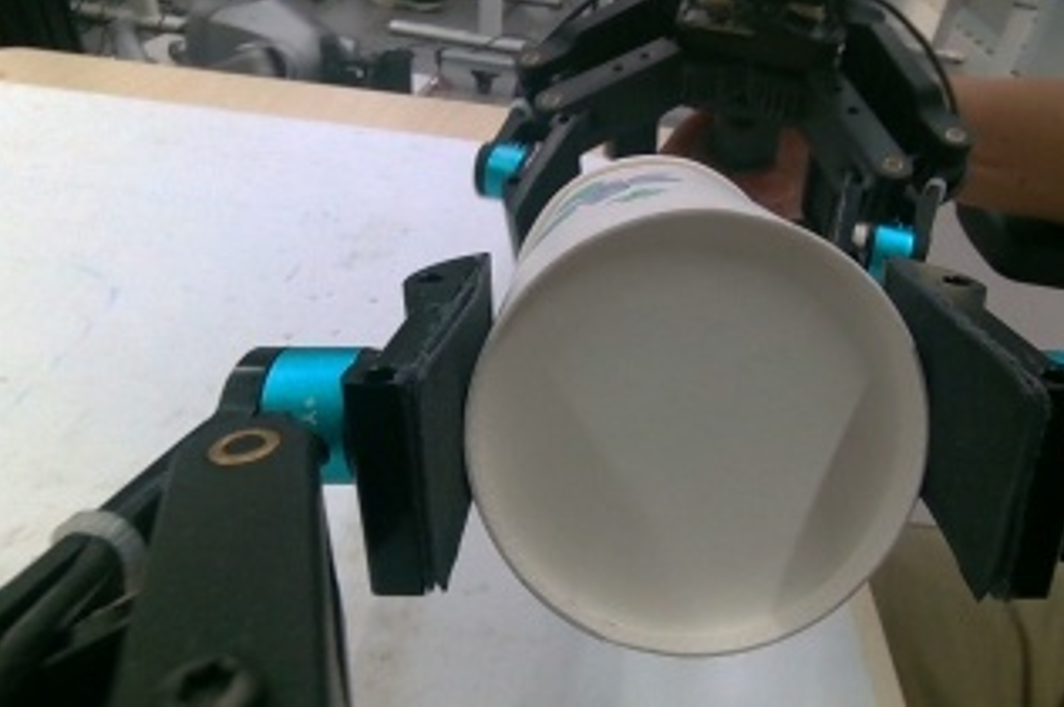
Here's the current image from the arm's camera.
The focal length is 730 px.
Ignore everything else; how wide is the white paper cup?
A: 9.1 centimetres
B: 5.4 centimetres
C: 15.3 centimetres
D: 3.2 centimetres
B
